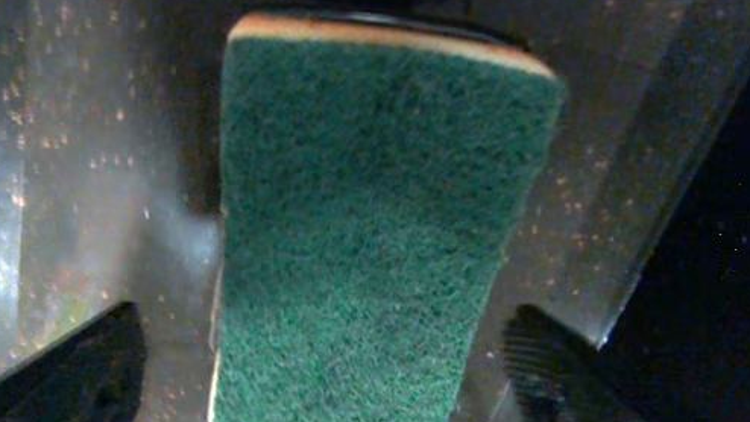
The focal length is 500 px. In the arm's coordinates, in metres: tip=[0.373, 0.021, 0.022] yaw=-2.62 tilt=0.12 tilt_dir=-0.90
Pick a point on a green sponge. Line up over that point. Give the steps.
Green sponge: at (387, 122)
Spot straight below the gripper: (321, 330)
Gap right in the picture ≈ 0.011 m
Gap up in the picture ≈ 0.042 m
Picture right, in the arm's axes = (cos(yaw), sin(yaw)) = (cos(-2.62), sin(-2.62)) = (-0.867, -0.498)
Picture up, in the arm's axes = (-sin(yaw), cos(yaw)) = (0.498, -0.867)
Move = gap right × picture right + gap up × picture up = 0.011 × (-0.867, -0.498) + 0.042 × (0.498, -0.867) = (0.011, -0.042) m
New position = tip + move = (0.373, 0.021) + (0.011, -0.042) = (0.384, -0.021) m
Distance to move = √(0.011² + (-0.042)²) = 0.043 m
Lined up to begin with (within 0.02 m)? 0.043 ≥ 0.02, so no
